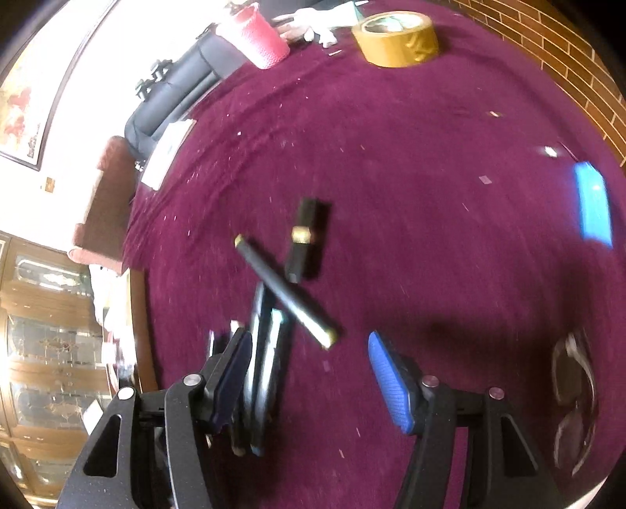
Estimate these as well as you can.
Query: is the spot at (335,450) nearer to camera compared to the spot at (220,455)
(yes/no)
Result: Yes
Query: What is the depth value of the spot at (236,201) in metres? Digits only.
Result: 0.286
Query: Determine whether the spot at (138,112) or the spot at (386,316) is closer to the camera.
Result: spot at (386,316)
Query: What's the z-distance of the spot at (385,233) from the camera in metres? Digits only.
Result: 0.183
